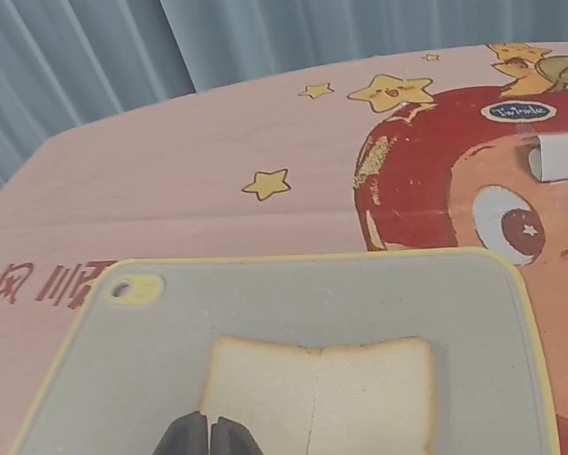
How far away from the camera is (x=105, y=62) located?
2.953 feet

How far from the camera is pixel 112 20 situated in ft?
2.657

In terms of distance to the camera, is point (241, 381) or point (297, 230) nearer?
point (241, 381)

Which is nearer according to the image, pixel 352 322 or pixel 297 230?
pixel 352 322

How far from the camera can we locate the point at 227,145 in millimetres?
332

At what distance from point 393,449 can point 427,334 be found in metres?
0.057

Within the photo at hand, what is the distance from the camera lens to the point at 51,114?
1.081m

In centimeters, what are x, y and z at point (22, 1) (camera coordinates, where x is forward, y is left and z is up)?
(76.3, 73.7, 69.1)

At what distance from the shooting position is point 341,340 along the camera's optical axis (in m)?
0.164

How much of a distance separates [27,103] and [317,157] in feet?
4.084

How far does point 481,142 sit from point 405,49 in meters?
0.720

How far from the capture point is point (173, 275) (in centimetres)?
21.8

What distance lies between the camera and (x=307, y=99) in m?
0.365

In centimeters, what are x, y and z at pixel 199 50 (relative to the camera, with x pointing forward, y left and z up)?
(85.6, 20.7, 46.5)

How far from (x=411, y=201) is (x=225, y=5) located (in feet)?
2.660

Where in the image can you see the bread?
[351, 432]

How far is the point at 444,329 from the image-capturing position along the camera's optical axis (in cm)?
15.9

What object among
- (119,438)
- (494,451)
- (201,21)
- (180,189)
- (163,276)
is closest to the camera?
(494,451)
